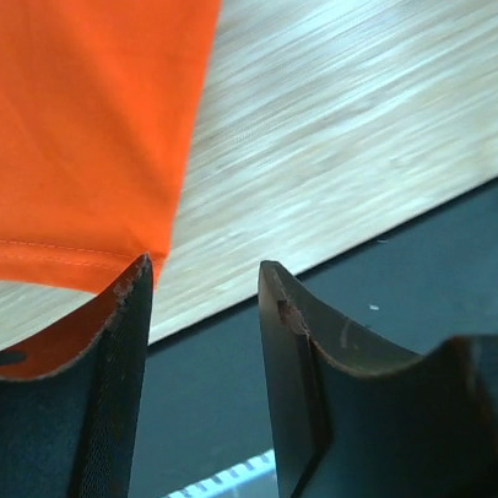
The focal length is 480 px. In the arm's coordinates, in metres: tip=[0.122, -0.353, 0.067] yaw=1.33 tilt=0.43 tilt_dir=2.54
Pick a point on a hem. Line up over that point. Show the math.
Hem: at (11, 259)
Where the gripper would land: (187, 193)
Gap right in the image ≈ -0.075 m
Gap up in the image ≈ -0.026 m
Image right, in the arm's axes = (cos(yaw), sin(yaw)) = (cos(1.33), sin(1.33)) = (0.238, 0.971)
Image up, in the arm's axes = (-sin(yaw), cos(yaw)) = (-0.971, 0.238)
Move = gap right * image right + gap up * image up = -0.075 * (0.238, 0.971) + (-0.026) * (-0.971, 0.238) = (0.007, -0.079) m
Goal = tip + move = (0.122, -0.353) + (0.007, -0.079) = (0.129, -0.432) m
Distance to move = sqrt(0.007^2 + (-0.079)^2) = 0.079 m
Lined up to begin with (within 0.02 m)? 0.079 >= 0.02, so no
